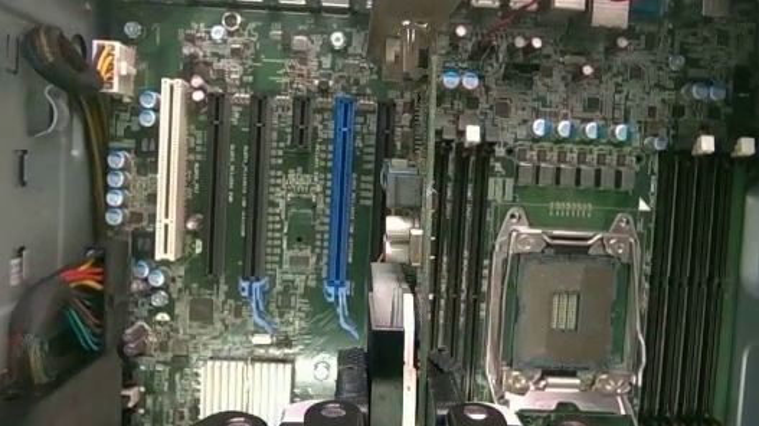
Where in 3D space is the processor socket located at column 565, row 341, relative to the camera? Use the camera axes x right, y down, z forward and give the answer in inches.
=> (3.9, 3.0, 11.3)
